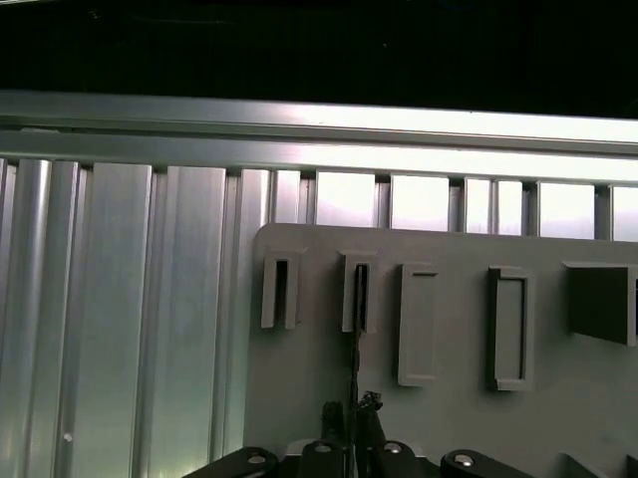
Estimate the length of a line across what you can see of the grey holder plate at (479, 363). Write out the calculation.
Actual size ≈ 11.3 cm
Edges: (440, 457), (452, 234)
Size in the image = √((452 − 440)² + (457 − 234)²) = 223 px
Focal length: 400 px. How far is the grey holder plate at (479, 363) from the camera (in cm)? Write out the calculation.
Depth = focal length × actual size / size in the image = 400 × 11.3 / 223 = 20.3 cm
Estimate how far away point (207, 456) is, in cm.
20.1
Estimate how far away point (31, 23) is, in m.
0.84
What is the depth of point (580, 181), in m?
0.21
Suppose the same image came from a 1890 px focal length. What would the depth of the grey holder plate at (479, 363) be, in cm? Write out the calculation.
Depth = focal length × actual size / size in the image = 1890 × 11.3 / 223 = 95.8 cm
